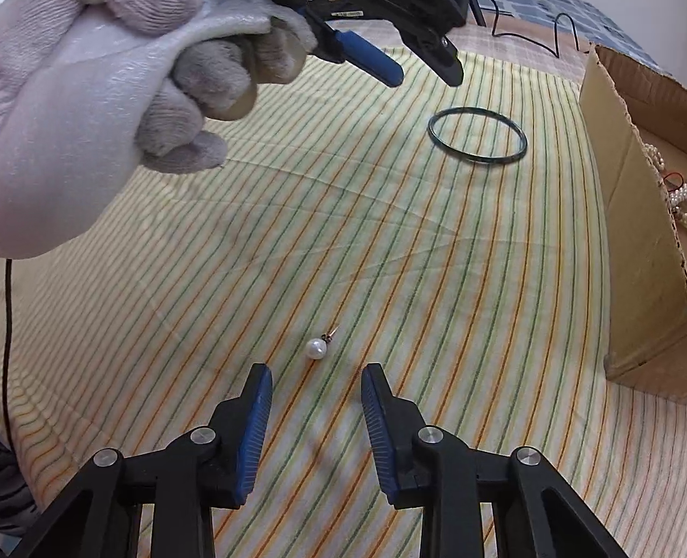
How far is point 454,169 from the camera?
0.180m

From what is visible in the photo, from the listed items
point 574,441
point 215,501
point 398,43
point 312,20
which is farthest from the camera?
point 398,43

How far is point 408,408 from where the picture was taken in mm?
84

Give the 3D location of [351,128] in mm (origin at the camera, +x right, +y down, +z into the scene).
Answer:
(7, -103, 212)

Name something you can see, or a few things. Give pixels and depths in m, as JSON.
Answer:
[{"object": "pearl earring", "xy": [317, 347], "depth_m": 0.132}]

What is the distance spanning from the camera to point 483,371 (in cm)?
12.3

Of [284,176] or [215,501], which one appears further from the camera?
[284,176]

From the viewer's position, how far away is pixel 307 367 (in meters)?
0.134

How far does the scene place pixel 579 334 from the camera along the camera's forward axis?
0.398 feet

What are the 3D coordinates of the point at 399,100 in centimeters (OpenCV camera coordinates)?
(4.5, -13.6, 22.6)

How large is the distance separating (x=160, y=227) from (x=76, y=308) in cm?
8.4

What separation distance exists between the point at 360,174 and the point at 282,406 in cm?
13.2

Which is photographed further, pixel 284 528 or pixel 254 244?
pixel 254 244

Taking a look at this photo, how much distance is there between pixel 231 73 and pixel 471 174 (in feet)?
0.464

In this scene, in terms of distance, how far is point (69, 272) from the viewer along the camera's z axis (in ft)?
0.623

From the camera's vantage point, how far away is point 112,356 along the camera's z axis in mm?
148

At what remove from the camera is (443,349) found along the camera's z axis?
130 mm

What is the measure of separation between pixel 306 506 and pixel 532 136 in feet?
0.829
